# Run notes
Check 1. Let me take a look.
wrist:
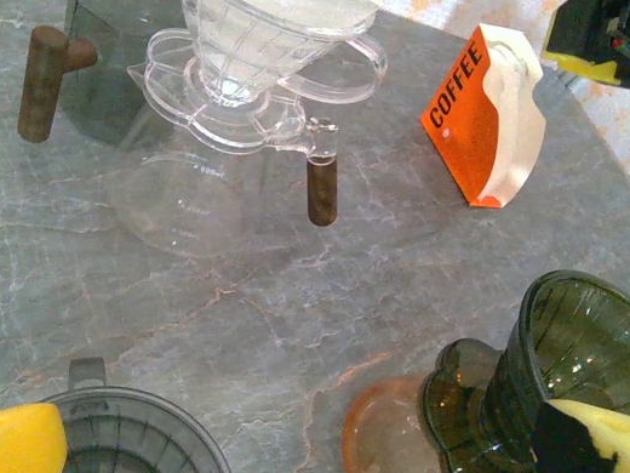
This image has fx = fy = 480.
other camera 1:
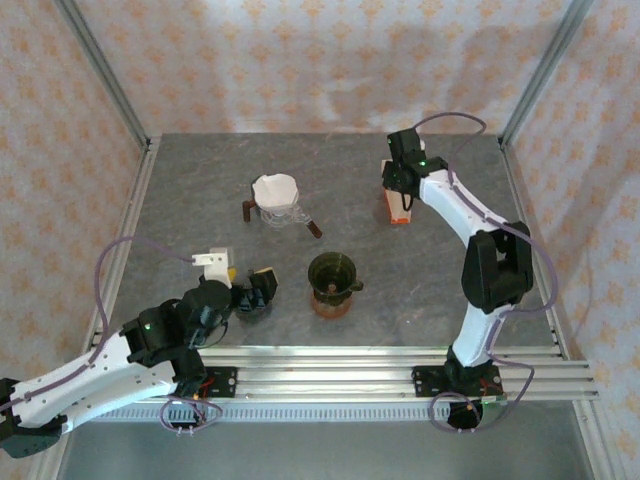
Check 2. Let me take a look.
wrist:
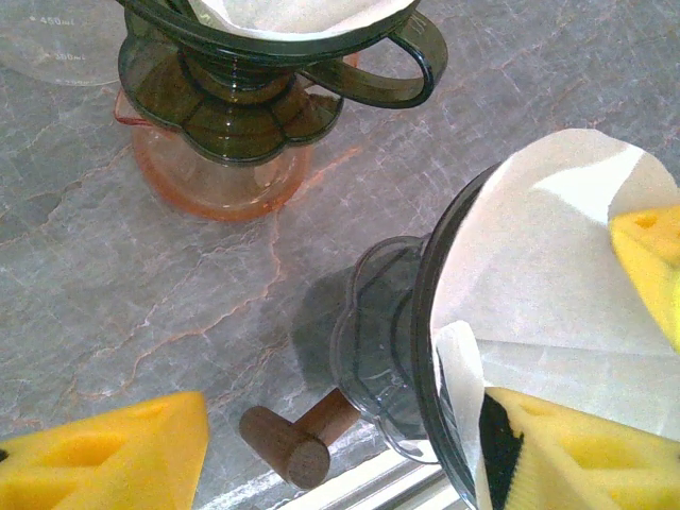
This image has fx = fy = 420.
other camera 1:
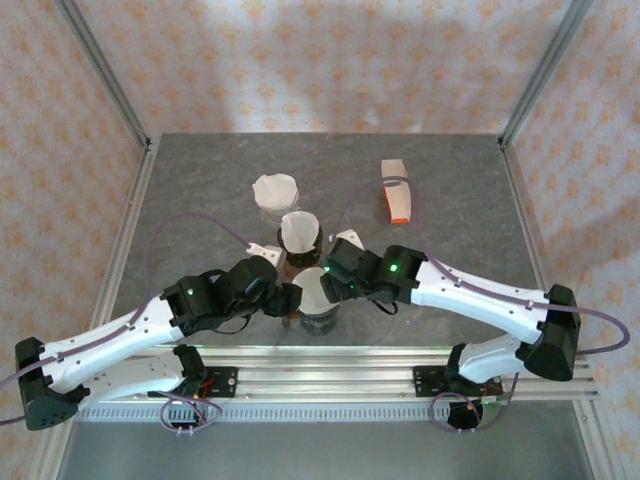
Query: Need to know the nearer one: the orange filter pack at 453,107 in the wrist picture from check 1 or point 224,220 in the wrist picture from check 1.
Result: point 224,220 in the wrist picture from check 1
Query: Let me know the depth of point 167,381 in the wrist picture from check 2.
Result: 0.229 m
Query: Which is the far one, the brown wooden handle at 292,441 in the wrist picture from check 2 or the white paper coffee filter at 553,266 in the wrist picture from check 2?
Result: the brown wooden handle
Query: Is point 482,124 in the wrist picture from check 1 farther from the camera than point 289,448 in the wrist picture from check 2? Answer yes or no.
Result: yes
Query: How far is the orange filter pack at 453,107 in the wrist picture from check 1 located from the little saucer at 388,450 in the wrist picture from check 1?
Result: 0.359 m
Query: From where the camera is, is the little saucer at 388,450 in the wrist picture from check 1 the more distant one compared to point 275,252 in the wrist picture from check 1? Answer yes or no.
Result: no
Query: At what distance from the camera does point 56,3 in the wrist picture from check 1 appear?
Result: 0.415 m
